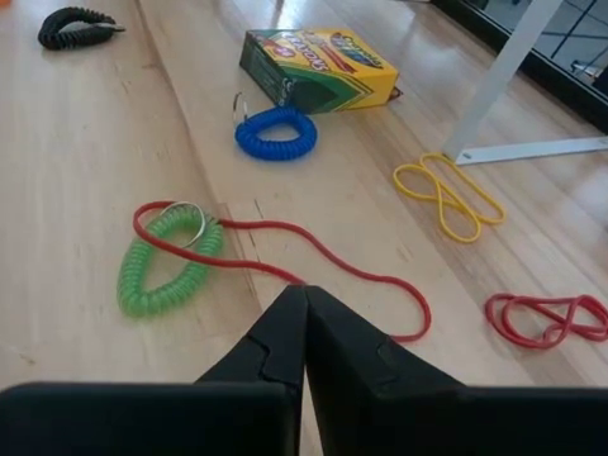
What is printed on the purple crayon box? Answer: The crayon box is yellow and green, not purple, and it has the word "Crayons" printed on it.
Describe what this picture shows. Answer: A dark gripper is over a light wooden surface with coiled key rings in green, blue and black, red and yellow cords, and a yellow and green box of crayons.
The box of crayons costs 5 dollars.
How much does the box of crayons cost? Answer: 5 dollars
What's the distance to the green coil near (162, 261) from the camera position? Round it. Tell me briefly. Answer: The camera is 7 inches from the green coil near (162, 261).
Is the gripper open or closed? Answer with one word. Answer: Closed
